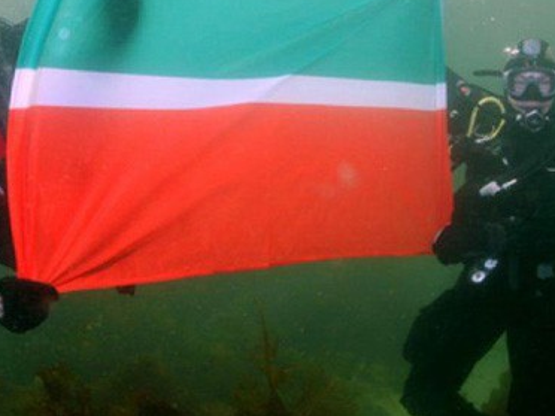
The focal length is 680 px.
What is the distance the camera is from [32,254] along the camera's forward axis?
9.27ft

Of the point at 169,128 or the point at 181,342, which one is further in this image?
the point at 181,342

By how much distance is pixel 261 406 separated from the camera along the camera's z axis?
12.2 feet

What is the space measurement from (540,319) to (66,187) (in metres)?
3.19

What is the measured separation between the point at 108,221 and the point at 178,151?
51cm

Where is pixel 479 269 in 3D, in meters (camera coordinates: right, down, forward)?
(1.33, 0.40, 4.52)

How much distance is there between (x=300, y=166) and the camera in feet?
11.7

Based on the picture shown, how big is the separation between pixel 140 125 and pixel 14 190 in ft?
2.23

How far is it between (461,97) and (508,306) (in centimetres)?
147

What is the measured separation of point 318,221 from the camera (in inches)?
139

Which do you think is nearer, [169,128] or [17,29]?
[169,128]

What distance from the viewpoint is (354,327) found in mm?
10779

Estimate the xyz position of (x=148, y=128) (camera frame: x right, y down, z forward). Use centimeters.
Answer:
(-62, -38, 322)

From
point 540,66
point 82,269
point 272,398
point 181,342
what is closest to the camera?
point 82,269

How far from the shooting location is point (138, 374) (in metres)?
7.06

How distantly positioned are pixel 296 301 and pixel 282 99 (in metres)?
7.98

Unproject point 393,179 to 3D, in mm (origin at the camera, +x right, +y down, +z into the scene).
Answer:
(644, -159, 3807)

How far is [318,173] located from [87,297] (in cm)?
797

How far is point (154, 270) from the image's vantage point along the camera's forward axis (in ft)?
10.2

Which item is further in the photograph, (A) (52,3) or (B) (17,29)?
(B) (17,29)

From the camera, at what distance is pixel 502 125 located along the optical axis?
14.8ft

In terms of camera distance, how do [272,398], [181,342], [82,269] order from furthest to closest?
1. [181,342]
2. [272,398]
3. [82,269]

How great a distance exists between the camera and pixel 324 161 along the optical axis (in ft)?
12.0
